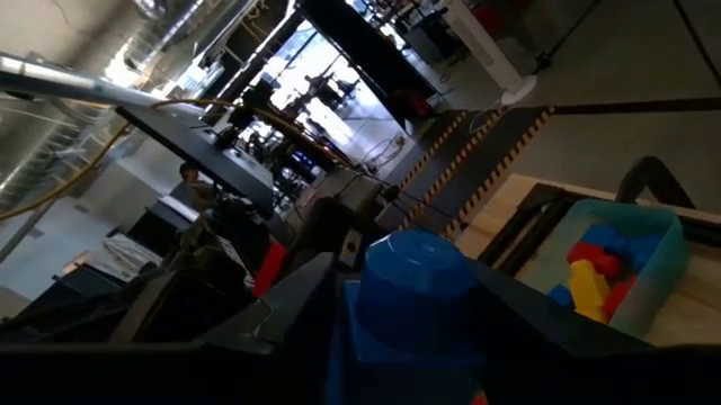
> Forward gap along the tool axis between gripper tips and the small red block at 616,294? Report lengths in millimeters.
251 mm.
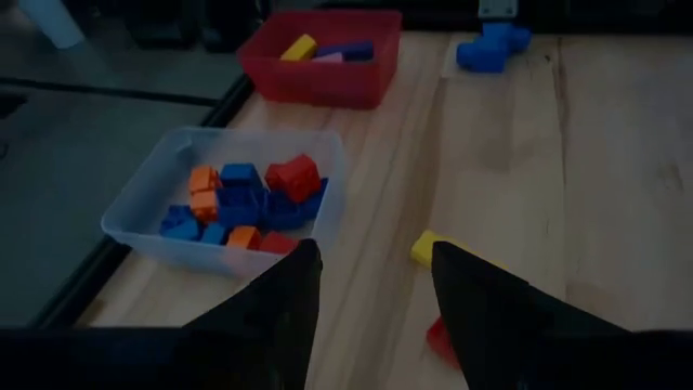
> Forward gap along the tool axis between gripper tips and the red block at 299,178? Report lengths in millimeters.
196 mm.
